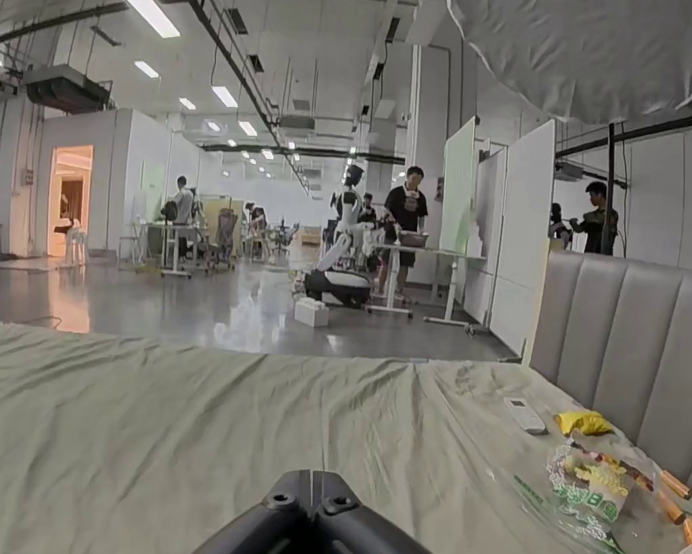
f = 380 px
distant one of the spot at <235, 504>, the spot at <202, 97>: The spot at <202, 97>.
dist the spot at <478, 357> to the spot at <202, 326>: 2.23 m.
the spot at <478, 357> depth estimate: 2.77 m.
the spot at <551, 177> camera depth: 2.38 m.
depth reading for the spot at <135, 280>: 4.77 m.
